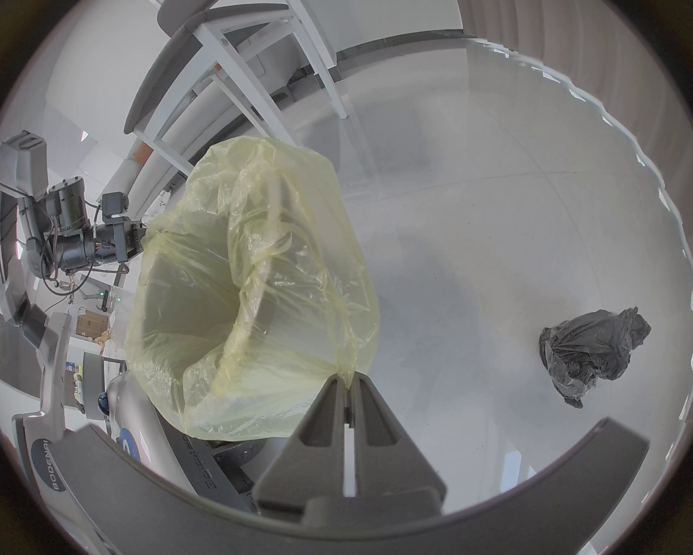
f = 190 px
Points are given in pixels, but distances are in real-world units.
Q: distance between pixel x=415, y=131 and pixel x=486, y=285? Round it. Answer in a sentence. The direct distance between pixel x=415, y=131 and pixel x=486, y=285 works out to 43 cm.
Q: distance between pixel x=430, y=332 and pixel x=317, y=112? Round it. Answer in a sentence. The direct distance between pixel x=430, y=332 and pixel x=317, y=112 works out to 94 cm.
Q: distance between pixel x=505, y=267 and pixel x=370, y=107? Round it. Answer in a sentence. The direct distance between pixel x=505, y=267 and pixel x=370, y=107 works out to 68 cm.
